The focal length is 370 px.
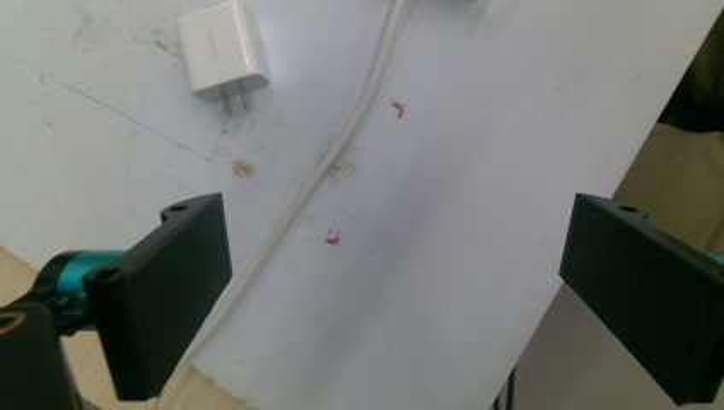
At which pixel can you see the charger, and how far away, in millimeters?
(224, 57), 228 millimeters

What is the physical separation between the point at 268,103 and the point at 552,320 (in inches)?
9.46

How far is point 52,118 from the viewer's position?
0.886ft

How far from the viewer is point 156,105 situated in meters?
0.262

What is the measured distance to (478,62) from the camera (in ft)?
0.782

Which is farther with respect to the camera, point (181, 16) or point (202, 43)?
point (181, 16)

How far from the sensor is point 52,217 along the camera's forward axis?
0.894 ft

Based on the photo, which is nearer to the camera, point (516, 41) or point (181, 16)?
point (516, 41)

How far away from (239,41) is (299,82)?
0.145ft

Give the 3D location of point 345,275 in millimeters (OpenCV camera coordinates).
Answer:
(-11, 48, 252)

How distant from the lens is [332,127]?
0.819ft

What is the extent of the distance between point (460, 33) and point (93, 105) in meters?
0.263

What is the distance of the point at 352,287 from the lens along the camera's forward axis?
252mm

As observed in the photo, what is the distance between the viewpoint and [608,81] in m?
0.231

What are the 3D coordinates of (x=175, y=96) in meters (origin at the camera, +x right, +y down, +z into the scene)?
(-0.132, -0.077, 0.260)

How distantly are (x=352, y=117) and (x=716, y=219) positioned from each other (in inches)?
12.78

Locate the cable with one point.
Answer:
[335,154]

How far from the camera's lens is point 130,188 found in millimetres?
266
